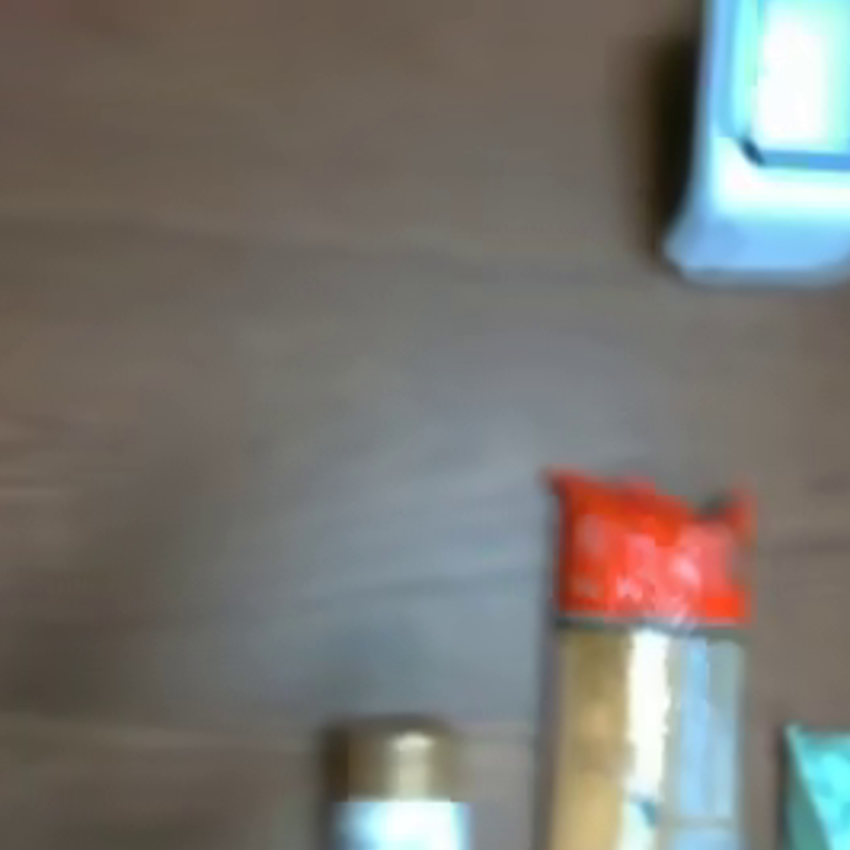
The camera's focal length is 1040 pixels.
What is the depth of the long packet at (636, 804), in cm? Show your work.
True size ≈ 8.6 cm
Opposite edges: (538, 801), (742, 809)
Size in pixels = √((742 - 538)² + (809 - 801)²) = 204 px
Distance = focal length · true size / size in pixels = 1040 · 8.6 / 204 = 43.8 cm
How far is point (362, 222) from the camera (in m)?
0.464
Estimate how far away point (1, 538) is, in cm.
42.4
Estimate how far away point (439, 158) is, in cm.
47.3
